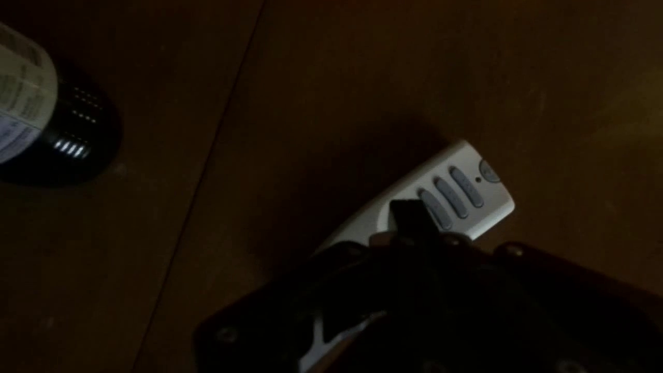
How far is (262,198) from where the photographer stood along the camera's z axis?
23.6 centimetres

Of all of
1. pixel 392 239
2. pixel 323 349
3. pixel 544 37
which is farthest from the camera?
pixel 544 37

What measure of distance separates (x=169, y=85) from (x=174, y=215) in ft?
0.284

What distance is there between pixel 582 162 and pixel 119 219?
0.289 metres

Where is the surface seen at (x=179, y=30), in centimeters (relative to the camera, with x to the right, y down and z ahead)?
(-10.5, -10.7, 25.8)

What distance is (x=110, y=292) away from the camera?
226mm

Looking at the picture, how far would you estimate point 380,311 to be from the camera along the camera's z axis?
0.405 ft

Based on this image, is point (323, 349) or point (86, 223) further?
point (86, 223)

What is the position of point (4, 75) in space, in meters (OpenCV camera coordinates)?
(-0.134, -0.046, 0.156)

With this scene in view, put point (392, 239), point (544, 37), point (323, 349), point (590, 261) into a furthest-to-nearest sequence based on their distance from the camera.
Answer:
1. point (544, 37)
2. point (590, 261)
3. point (392, 239)
4. point (323, 349)

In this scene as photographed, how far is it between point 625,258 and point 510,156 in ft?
0.289

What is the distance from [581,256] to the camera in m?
0.226

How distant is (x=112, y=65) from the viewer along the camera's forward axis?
0.826 ft

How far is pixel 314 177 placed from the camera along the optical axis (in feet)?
0.781

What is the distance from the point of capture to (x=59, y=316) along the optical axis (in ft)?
0.735

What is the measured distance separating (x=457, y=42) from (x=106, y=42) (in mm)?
235

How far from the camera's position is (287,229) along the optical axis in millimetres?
232

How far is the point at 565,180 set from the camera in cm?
23.5

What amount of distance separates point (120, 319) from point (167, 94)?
0.465ft

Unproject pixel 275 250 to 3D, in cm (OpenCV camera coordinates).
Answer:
(-3.5, 3.8, 23.0)

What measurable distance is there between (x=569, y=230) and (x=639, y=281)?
0.047 metres

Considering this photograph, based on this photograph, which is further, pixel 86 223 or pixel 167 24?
pixel 167 24

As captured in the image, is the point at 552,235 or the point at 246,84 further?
the point at 246,84
